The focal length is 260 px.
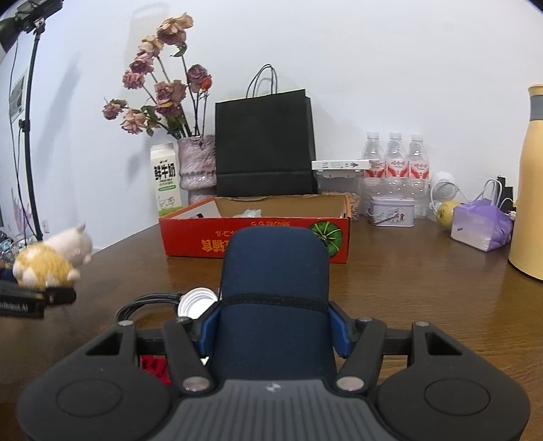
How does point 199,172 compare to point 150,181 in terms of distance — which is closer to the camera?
point 199,172

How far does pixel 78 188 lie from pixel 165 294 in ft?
3.727

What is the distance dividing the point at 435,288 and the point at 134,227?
1.029 meters

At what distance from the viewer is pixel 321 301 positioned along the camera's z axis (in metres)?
0.126

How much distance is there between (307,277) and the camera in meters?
0.134

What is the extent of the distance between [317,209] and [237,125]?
29.8cm

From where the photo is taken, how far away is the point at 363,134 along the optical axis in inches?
26.10

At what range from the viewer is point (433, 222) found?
0.575 metres

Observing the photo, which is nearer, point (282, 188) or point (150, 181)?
point (282, 188)

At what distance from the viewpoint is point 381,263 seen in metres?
0.373

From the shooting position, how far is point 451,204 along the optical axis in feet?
1.594

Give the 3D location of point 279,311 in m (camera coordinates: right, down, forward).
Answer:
(0.004, 0.043, 0.118)

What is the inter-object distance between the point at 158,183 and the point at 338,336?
0.689 m

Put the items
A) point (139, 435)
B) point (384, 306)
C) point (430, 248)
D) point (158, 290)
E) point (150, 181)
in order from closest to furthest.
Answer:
point (139, 435)
point (384, 306)
point (158, 290)
point (430, 248)
point (150, 181)

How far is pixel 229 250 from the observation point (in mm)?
155

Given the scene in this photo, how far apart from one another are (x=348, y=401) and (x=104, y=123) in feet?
3.960

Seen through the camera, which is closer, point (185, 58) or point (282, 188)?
point (282, 188)

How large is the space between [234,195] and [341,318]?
0.604m

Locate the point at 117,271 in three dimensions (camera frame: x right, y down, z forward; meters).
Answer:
(-0.277, 0.085, 0.405)

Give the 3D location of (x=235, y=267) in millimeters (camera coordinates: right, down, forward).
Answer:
(-20, 26, 141)

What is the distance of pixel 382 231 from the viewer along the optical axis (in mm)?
530

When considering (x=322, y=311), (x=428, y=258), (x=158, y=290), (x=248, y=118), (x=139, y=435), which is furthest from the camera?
(x=248, y=118)

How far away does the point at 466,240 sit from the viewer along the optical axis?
0.410m
